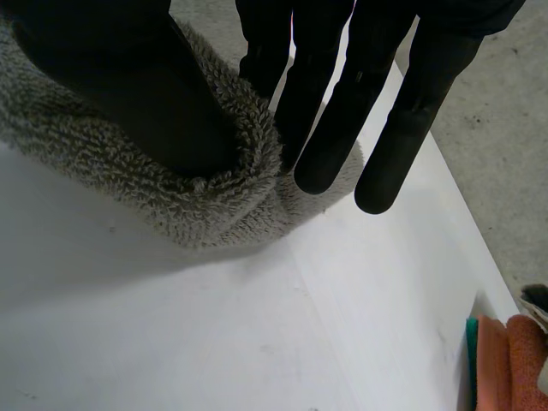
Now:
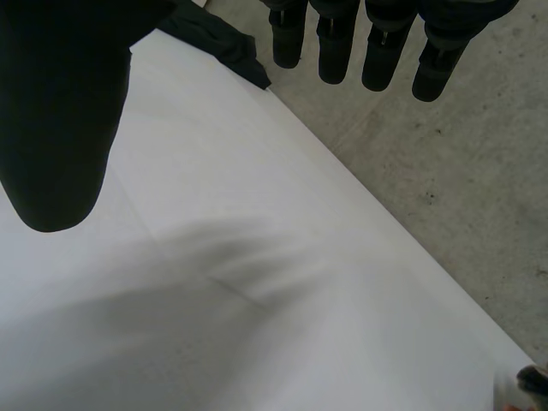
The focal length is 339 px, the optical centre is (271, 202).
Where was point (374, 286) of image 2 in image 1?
[403, 197]
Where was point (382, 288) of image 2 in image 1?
[408, 200]
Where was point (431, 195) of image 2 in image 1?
[478, 119]
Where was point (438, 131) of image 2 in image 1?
[515, 50]
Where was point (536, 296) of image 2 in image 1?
[536, 237]
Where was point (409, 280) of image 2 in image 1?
[431, 198]
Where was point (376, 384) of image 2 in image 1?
[389, 277]
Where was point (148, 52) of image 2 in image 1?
out of view
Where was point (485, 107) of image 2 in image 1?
out of view
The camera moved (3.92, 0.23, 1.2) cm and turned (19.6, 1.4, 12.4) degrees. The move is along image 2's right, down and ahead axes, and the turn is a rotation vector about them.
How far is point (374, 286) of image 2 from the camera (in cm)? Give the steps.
In image 1: (403, 197)
Lens distortion: small
Without the rotation = (403, 197) rotated by (-19.6, -1.4, -12.4) degrees = (407, 286)
Parallax in x = 407 - 374 = 33 px
Pixels from centre = 407 - 271 = 136 px
Depth = (focal length * move right - pixels from centre * move ahead) / parallax = (339 * 3.92 - 136 * 1.2) / 33 = (1328.88 - 163.2) / 33 = 1165.68 / 33 = 35.3 cm
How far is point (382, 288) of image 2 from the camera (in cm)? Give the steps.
In image 1: (408, 200)
Lens distortion: small
Without the rotation = (408, 200) rotated by (-19.6, -1.4, -12.4) degrees = (413, 288)
Parallax in x = 413 - 382 = 31 px
Pixels from centre = 413 - 271 = 142 px
Depth = (focal length * move right - pixels from centre * move ahead) / parallax = (339 * 3.92 - 142 * 1.2) / 31 = (1328.88 - 170.4) / 31 = 1158.48 / 31 = 37.4 cm
